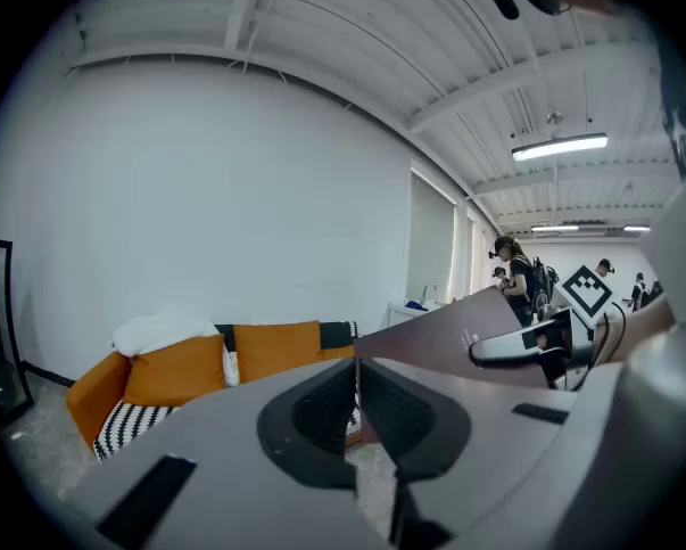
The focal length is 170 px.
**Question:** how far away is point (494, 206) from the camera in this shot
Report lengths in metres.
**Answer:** 3.06

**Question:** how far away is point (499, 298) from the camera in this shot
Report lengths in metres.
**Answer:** 0.19

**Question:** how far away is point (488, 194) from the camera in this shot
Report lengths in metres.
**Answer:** 2.39

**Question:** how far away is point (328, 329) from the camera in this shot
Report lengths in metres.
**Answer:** 1.23

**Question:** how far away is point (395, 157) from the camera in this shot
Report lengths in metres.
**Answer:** 1.70

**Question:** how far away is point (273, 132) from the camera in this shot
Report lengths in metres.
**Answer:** 1.04

